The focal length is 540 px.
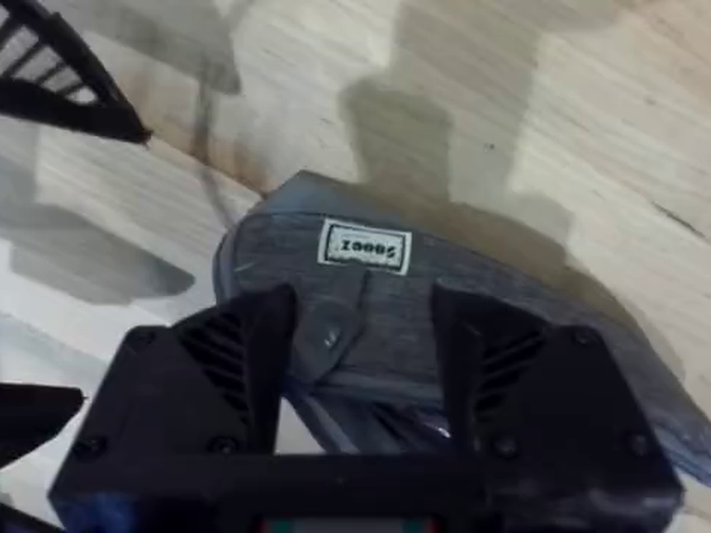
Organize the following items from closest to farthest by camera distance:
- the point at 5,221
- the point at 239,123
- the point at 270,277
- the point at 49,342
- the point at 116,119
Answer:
1. the point at 116,119
2. the point at 270,277
3. the point at 239,123
4. the point at 5,221
5. the point at 49,342

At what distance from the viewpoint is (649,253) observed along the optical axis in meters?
0.255

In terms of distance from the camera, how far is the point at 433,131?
24.0 cm

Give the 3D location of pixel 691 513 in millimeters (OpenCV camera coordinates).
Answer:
(198, 146, 320)

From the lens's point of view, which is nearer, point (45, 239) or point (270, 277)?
point (270, 277)

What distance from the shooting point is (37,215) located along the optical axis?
0.904 ft

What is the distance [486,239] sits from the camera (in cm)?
25.9

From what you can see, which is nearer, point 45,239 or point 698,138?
point 698,138

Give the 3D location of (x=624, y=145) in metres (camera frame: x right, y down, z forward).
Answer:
(0.117, -0.053, 0.235)

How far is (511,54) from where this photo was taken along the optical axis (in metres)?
0.224

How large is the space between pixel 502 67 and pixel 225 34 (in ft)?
0.389

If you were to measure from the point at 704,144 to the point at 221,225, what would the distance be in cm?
22.3

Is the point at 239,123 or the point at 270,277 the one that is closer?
the point at 270,277

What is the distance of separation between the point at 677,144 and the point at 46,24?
23.9 cm

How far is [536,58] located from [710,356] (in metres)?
0.176

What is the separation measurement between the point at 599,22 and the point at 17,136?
10.47 inches

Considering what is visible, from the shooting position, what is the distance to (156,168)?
0.259 meters

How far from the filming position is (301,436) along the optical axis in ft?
1.058

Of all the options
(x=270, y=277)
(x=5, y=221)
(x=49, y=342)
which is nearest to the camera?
(x=270, y=277)

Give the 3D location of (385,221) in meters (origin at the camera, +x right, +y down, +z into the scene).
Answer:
(0.013, -0.020, 0.235)

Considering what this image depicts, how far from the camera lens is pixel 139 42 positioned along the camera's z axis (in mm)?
235

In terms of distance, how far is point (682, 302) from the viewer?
0.264 meters

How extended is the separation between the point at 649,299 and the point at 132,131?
0.791ft
